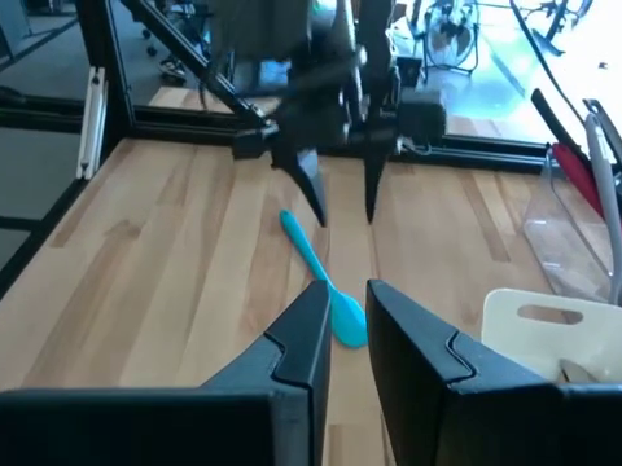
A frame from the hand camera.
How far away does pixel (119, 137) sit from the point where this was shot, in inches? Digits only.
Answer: 24.6
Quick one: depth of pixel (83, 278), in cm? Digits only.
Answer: 42.9
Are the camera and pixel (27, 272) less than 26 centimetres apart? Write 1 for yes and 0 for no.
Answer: 0
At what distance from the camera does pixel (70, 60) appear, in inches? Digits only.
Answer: 103.8
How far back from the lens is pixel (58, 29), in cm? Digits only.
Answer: 305.6
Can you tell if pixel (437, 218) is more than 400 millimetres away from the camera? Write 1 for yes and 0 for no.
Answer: 1
